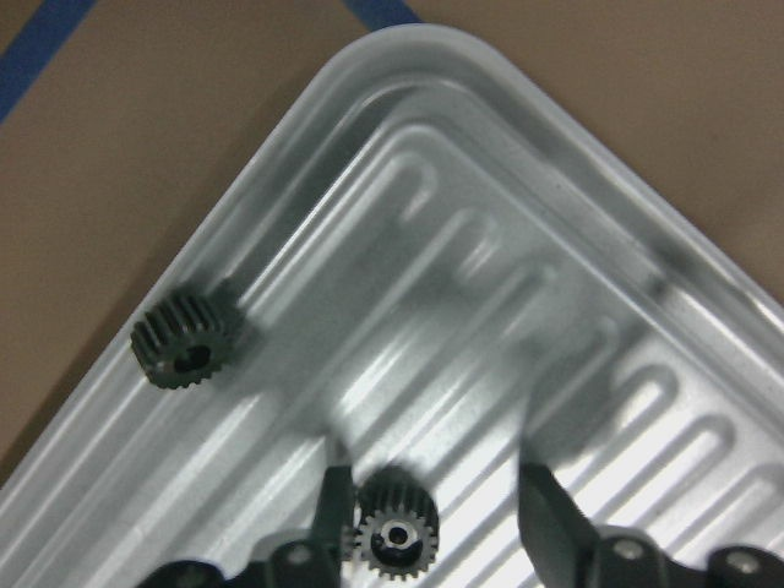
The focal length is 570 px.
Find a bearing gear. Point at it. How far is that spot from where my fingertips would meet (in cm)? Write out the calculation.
Where the fingertips would meet: pixel (437, 503), depth ≈ 16.0 cm
Bearing gear: pixel (180, 343), depth ≈ 12.8 cm
Forward = object depth - fingertip depth = 12.8 - 16.0 = -3.2 cm
Right of the fingertips ≈ -6.0 cm
Down from the fingertips ≈ -4.8 cm
Distance = sqrt(forward^2 + right^2 + down^2) = sqrt((-3.2)^2 + (-6.0)^2 + (-4.8)^2) = 8.3 cm
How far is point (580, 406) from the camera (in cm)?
14.4
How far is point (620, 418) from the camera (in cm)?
14.4
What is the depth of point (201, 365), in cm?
13.6
